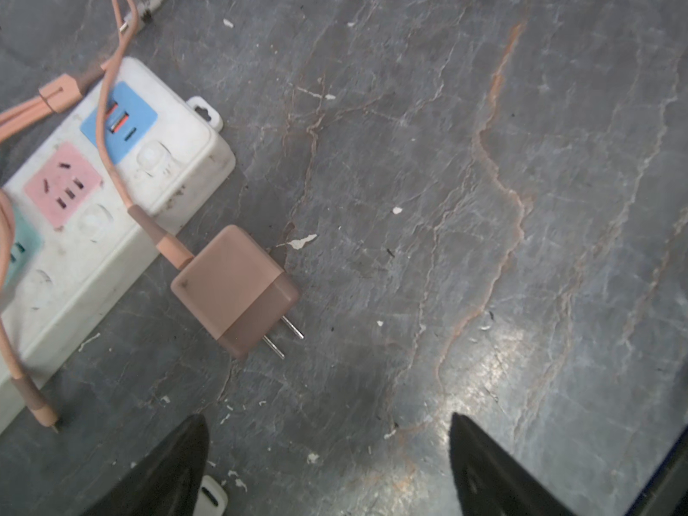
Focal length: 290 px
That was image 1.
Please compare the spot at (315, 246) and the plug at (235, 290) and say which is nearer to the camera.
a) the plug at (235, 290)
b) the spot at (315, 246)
a
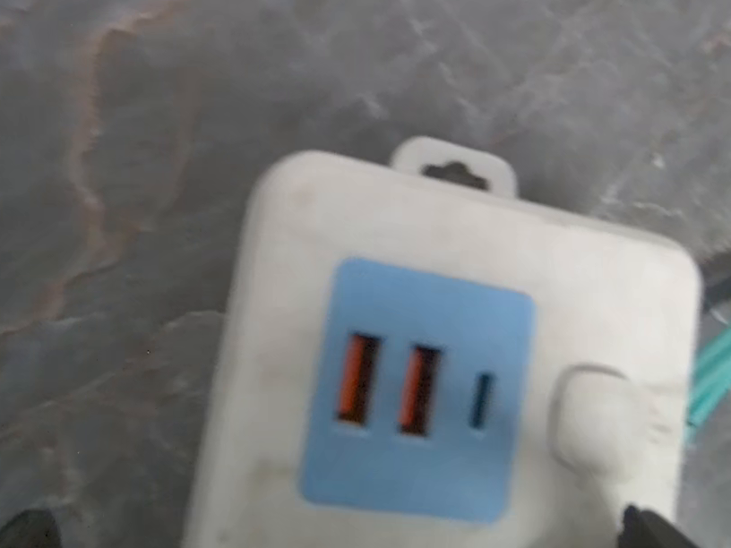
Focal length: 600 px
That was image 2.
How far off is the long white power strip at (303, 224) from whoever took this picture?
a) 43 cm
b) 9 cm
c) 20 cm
b
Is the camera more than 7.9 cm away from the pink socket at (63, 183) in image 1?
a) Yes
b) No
a
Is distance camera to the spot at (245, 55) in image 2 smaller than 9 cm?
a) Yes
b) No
b
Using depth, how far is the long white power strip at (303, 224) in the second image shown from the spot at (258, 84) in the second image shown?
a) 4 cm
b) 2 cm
a
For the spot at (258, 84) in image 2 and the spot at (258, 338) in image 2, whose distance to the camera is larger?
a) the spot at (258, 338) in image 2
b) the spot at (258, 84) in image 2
b
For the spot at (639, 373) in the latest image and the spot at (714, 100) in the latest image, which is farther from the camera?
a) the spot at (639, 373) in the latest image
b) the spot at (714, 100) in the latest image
b
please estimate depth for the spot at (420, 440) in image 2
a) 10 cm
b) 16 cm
a
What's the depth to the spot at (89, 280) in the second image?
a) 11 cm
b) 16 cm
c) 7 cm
a
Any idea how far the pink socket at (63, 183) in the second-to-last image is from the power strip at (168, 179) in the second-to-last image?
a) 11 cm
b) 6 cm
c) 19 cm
b
